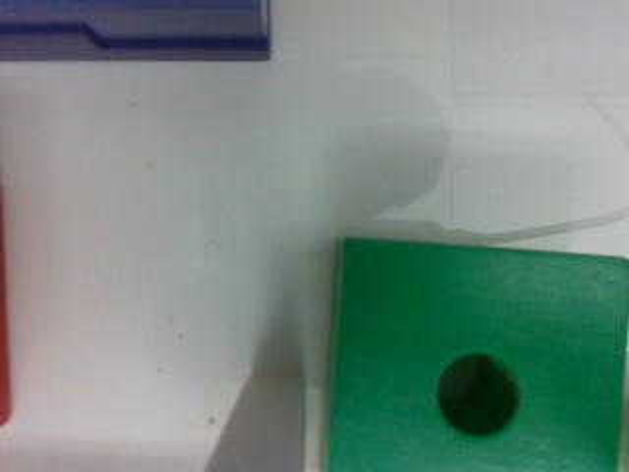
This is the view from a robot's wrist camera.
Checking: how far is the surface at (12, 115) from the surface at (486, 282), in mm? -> 122 millimetres
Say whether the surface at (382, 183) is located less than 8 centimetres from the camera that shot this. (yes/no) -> no
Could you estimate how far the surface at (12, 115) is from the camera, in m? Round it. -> 0.15 metres
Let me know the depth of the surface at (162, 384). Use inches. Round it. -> 6 inches
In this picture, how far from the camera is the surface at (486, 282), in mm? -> 124 millimetres
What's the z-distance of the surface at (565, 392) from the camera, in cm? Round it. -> 12 centimetres
